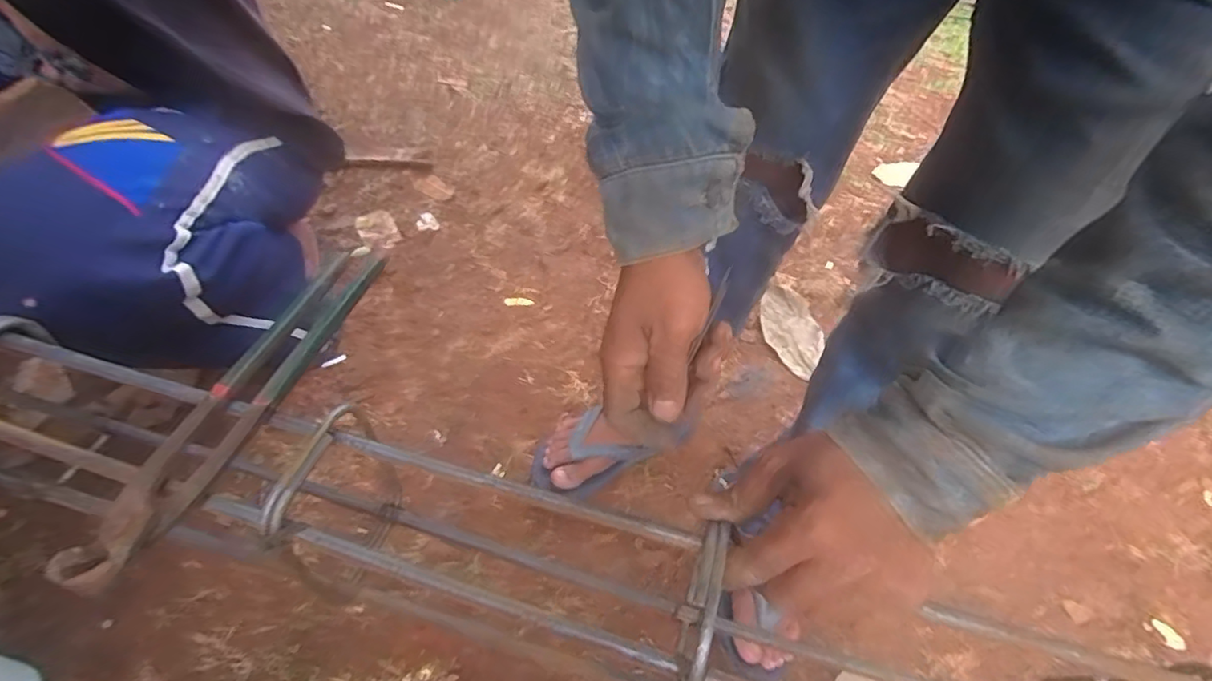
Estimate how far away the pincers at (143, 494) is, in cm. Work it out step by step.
Opposite edges: (385, 255), (69, 589)
Real size ~ 26.4 cm
Apparent size = sqrt((385 - 69)**2 + (589 - 255)**2) = 460 px
Focal length ~ 570 px
Depth = focal length * real size / apparent size = 570 * 26.4 / 460 = 32.7 cm
